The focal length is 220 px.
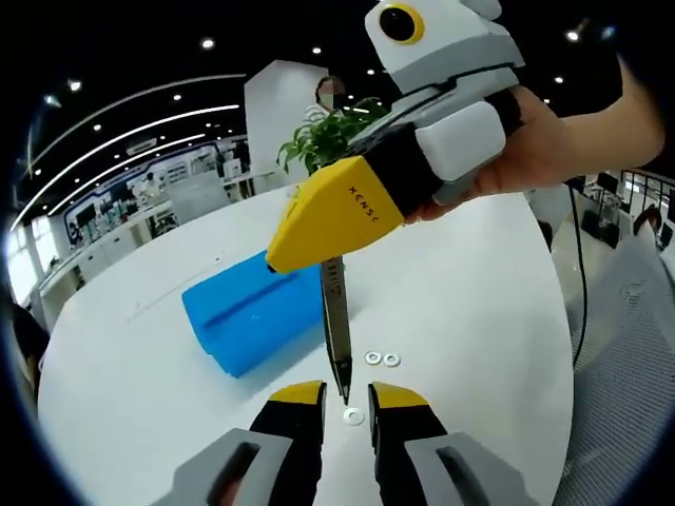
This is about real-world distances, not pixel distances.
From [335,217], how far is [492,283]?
30.2 cm

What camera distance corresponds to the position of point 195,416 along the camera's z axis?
0.440 feet

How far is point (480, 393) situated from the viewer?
148mm

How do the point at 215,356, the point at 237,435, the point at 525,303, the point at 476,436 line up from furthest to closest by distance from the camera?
the point at 525,303 > the point at 215,356 > the point at 476,436 > the point at 237,435

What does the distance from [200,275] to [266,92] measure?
323.6 cm

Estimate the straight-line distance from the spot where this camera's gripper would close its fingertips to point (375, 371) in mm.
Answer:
77

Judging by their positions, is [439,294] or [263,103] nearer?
[439,294]

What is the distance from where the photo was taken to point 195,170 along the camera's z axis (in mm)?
3035

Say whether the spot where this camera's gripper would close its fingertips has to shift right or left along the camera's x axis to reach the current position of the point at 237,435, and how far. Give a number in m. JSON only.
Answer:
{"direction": "left", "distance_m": 0.039}

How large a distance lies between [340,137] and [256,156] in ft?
10.175

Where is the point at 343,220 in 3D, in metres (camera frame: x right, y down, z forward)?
(-0.002, -0.016, 0.065)

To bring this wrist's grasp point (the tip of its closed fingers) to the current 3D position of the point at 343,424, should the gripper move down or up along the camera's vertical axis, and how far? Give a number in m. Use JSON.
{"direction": "down", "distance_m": 0.057}

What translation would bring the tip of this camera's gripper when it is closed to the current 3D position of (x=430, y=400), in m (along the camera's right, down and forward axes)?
(0.063, 0.045, 0.037)

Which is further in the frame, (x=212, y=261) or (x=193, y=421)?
(x=212, y=261)

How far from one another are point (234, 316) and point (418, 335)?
8.51 inches

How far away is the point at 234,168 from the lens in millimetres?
2738

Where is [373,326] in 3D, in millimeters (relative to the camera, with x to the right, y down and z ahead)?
(25, 56, 233)

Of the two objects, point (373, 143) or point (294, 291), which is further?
point (294, 291)

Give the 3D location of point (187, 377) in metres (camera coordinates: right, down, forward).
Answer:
(-0.173, 0.111, 0.169)

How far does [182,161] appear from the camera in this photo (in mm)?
2949

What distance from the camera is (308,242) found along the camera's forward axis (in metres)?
0.069

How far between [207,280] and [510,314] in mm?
374

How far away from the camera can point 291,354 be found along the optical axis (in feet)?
0.669

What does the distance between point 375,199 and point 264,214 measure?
2.191 ft

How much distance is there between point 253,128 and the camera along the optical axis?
2641mm

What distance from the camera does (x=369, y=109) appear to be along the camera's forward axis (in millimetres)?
532

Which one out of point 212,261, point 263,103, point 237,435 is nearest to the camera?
point 237,435
